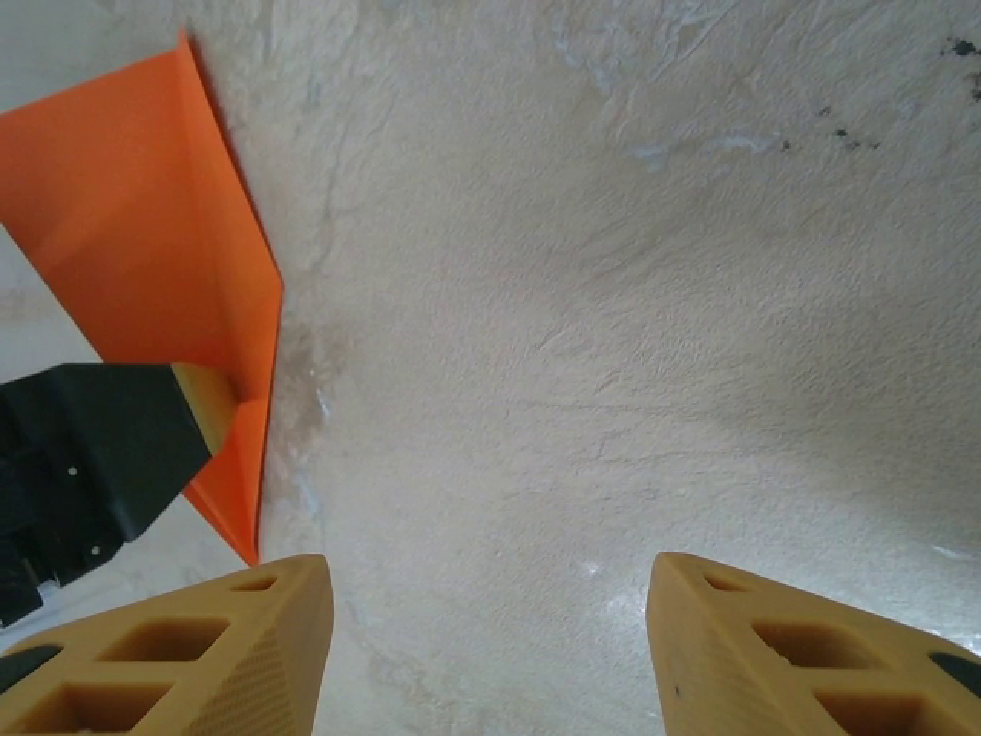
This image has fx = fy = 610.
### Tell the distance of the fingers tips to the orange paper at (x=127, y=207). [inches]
about 8.4 inches

